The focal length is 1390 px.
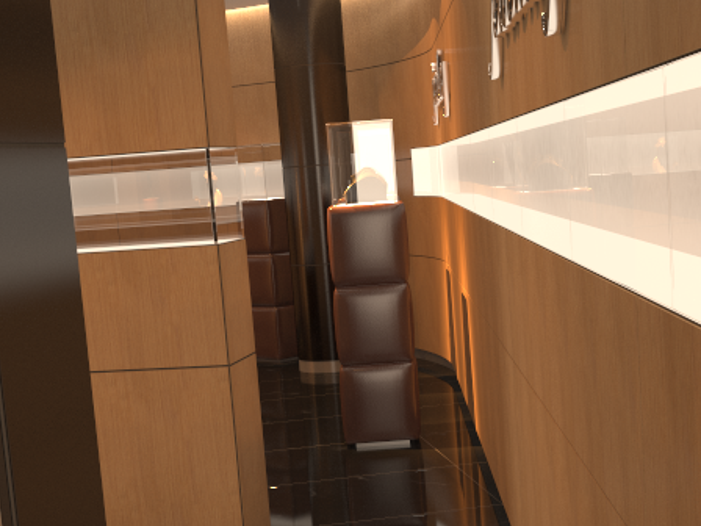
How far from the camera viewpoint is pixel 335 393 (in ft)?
35.4

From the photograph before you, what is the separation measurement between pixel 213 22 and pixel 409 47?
5.98 m

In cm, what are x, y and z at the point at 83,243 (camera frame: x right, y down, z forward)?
(-114, -8, 600)

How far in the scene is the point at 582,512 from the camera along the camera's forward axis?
3.58 meters

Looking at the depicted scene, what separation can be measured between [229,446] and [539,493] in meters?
1.69

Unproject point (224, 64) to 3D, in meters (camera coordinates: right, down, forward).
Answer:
(-0.54, -0.85, 6.13)

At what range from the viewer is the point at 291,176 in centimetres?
1194

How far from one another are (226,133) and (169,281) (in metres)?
0.69

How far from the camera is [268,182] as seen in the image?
12.7 metres

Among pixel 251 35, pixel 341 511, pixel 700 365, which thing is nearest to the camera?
pixel 700 365

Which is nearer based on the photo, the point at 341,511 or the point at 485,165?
the point at 485,165

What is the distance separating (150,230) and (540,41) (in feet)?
8.26

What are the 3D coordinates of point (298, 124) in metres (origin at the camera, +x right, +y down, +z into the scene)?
(-0.44, -1.16, 11.84)

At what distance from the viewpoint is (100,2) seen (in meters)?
5.89

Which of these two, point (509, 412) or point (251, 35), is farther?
point (251, 35)

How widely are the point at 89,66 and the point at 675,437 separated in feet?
13.5

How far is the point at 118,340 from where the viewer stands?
600 cm

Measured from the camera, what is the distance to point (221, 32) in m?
6.12

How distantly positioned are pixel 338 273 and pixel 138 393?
267 cm

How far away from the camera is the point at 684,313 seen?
221cm

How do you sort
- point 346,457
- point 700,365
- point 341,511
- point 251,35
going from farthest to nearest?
point 251,35 > point 346,457 > point 341,511 > point 700,365

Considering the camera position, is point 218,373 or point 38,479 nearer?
point 38,479

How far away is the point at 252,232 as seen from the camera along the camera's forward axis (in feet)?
42.1
